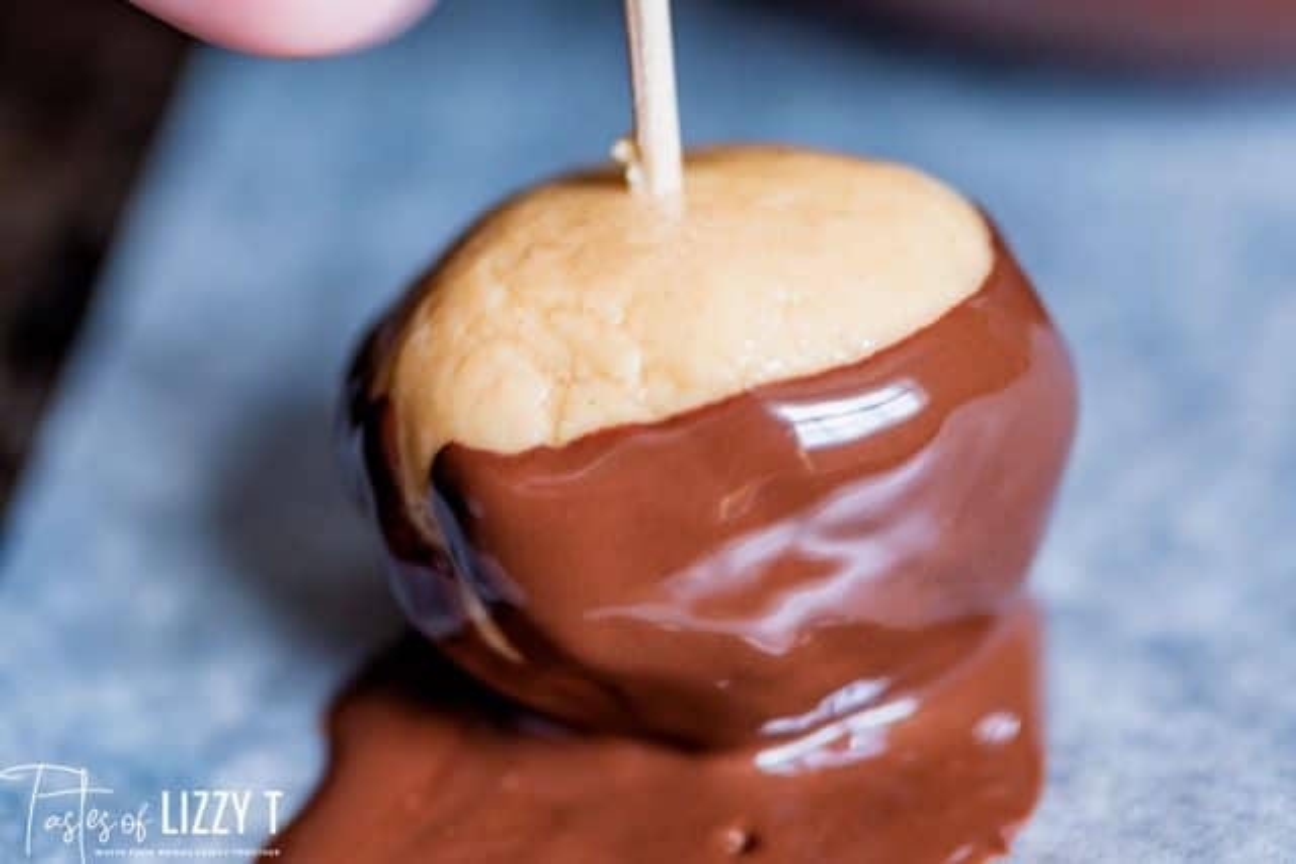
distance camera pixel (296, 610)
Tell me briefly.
Roughly 5.4 inches.
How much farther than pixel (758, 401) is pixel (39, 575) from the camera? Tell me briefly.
About 0.9 inches.
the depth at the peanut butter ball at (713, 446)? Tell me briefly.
4.5 inches.
